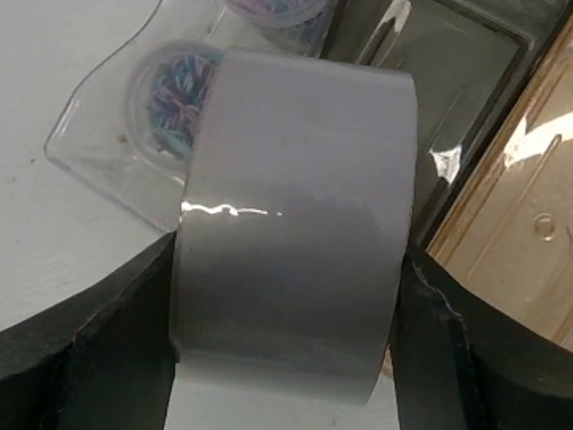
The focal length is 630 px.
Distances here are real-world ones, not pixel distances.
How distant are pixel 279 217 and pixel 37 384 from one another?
0.064m

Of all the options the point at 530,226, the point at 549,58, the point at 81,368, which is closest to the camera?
the point at 81,368

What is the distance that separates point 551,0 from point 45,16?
0.861ft

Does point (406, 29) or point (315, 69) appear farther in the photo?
point (406, 29)

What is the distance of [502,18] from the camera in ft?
0.916

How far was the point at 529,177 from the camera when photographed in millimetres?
282

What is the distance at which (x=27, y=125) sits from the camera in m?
0.348

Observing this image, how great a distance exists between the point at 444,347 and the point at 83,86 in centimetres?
22.6

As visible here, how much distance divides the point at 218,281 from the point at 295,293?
16 mm

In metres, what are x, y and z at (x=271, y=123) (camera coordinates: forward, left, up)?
(0.133, 0.003, 0.020)

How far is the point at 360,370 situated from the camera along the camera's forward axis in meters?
0.135

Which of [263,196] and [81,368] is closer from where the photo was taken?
[81,368]

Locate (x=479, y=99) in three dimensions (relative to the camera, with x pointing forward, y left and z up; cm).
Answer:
(28.5, -9.1, 5.4)

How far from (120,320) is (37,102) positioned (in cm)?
27.9

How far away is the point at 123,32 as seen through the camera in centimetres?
33.2

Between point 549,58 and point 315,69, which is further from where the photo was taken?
point 549,58

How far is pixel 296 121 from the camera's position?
0.435ft

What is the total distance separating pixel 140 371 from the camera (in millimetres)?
114

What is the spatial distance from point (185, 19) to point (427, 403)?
21.7 centimetres

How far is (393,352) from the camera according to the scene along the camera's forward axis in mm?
146

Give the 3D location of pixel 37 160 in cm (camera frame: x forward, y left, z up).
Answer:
(34.6, 13.7, 3.0)

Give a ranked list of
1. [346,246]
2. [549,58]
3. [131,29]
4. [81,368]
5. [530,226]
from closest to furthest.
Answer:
[81,368], [346,246], [549,58], [530,226], [131,29]

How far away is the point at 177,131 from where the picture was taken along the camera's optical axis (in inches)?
11.02
